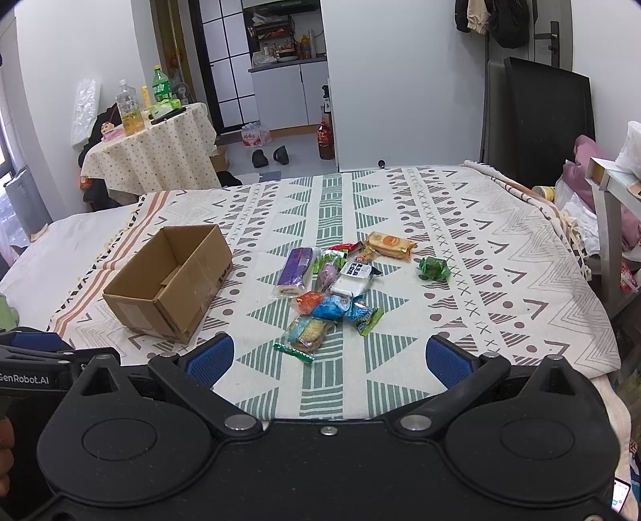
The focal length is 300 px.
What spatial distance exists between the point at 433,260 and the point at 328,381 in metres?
0.253

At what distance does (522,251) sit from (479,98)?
1446mm

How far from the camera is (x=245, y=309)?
47.4 centimetres

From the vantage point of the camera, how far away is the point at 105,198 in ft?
4.084

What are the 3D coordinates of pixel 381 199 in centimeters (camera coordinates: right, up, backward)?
(12.7, 15.4, -70.5)

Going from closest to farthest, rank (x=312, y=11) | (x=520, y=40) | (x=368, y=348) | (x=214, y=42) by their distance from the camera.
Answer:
(x=368, y=348)
(x=520, y=40)
(x=312, y=11)
(x=214, y=42)

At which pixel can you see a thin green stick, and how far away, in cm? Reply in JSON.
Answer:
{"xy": [294, 352], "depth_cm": 39.5}

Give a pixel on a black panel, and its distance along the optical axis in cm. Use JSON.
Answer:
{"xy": [537, 120], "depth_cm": 62.8}

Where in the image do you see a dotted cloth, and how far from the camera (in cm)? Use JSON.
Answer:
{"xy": [152, 152], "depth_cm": 91.4}

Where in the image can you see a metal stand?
(605, 224)

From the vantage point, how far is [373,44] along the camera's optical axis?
1.295 meters

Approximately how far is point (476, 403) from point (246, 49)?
3607 millimetres

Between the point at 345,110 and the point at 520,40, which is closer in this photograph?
the point at 520,40

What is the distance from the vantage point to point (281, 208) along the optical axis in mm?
733

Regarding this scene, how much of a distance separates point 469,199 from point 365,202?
255 mm

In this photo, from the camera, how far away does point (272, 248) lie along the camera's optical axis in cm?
60.1

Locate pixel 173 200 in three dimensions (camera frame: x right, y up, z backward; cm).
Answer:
(-52.1, 21.2, -88.9)

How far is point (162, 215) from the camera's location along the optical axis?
82.4cm

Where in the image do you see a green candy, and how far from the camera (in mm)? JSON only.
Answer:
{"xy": [433, 267], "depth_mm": 460}

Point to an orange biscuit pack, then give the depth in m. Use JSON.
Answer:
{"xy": [389, 243], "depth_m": 0.532}

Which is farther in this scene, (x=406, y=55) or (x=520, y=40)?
(x=406, y=55)

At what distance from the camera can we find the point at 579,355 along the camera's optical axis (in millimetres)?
293

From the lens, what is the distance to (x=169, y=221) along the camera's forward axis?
0.792m
